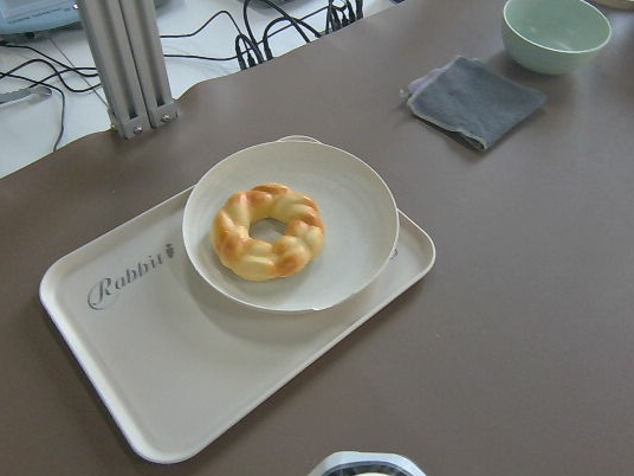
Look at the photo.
Point (446, 30) is at a depth of 29 inches.
Between point (485, 227) and point (472, 155), the distance is 4 inches.
The extra depth of point (310, 68) over point (30, 300) is 8 inches.
